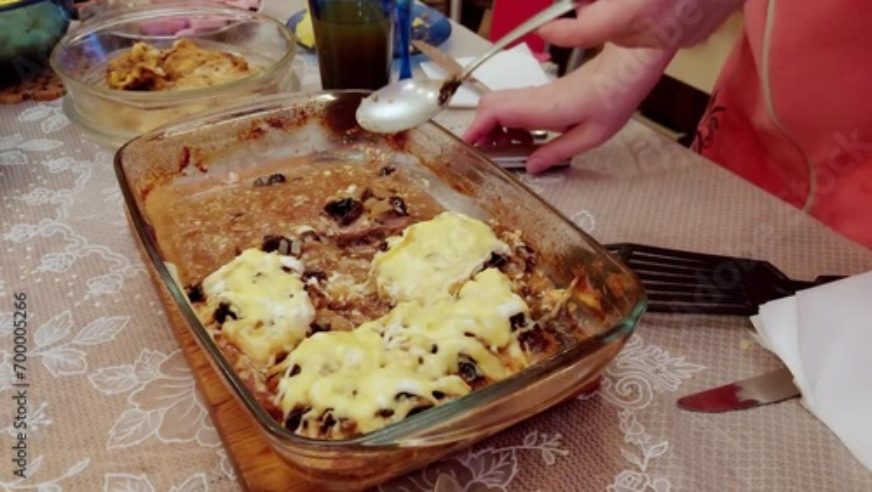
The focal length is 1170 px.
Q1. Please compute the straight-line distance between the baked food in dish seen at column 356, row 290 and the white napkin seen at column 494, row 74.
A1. about 32.8 centimeters

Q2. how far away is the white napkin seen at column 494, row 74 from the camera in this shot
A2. about 94.6 centimeters

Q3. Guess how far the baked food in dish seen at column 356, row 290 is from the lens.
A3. about 67.7 centimeters

